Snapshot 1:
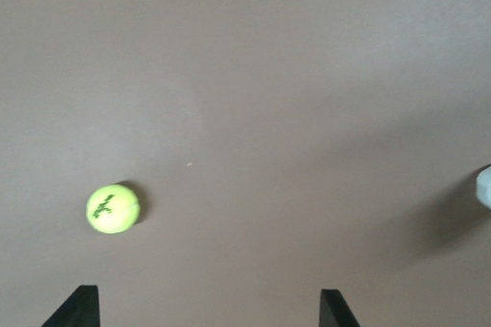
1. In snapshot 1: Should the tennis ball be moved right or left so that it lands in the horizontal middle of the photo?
Right.
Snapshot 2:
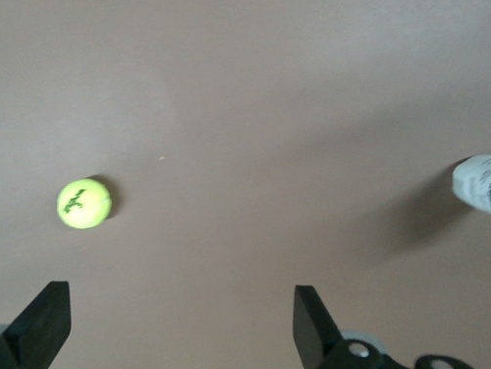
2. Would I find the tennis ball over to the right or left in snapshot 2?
Left.
